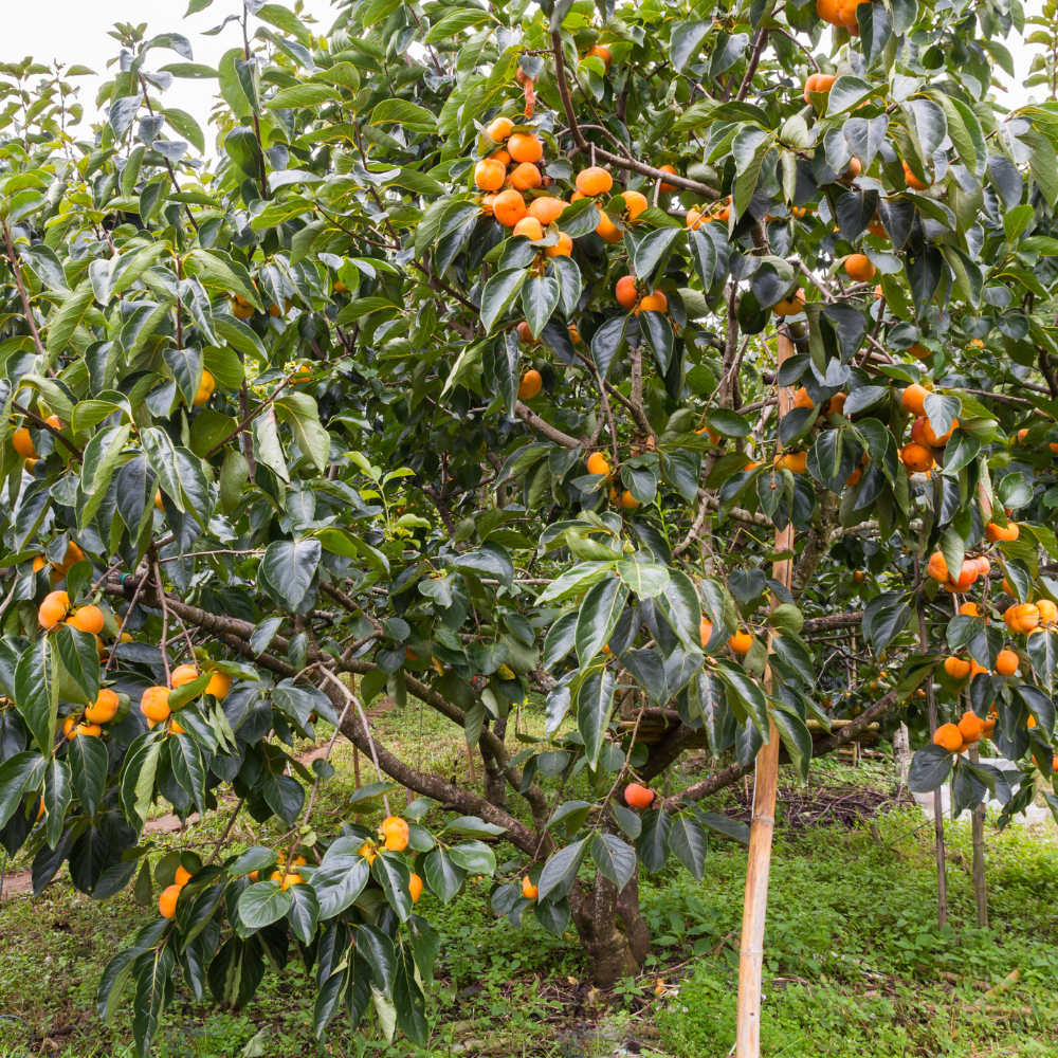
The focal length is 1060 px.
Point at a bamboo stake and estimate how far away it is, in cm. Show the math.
Location: (762, 830)
Edges: (746, 1057), (788, 338)
Apparent size = √((788 − 746)² + (1057 − 338)²) = 720 px
Actual size ≈ 163.1 cm
Depth = focal length × actual size / apparent size = 1060 × 163.1 / 720 = 240.1 cm
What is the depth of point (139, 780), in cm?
199.5
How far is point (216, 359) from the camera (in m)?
2.151
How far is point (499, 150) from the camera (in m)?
2.287
